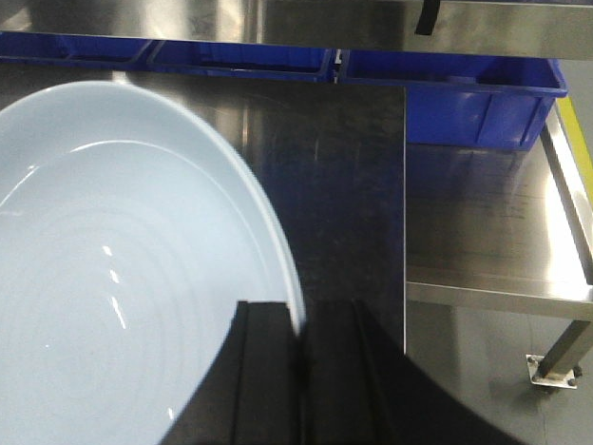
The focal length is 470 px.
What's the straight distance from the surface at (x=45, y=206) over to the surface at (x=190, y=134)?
The distance is about 67 mm.

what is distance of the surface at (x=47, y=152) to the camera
Maybe 167 mm.

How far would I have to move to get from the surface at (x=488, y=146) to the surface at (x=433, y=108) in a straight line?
178 mm or so.

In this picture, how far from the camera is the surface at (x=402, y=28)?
The camera is 505 mm from the surface at (x=402, y=28).

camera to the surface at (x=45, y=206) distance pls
It's about 171 mm away.

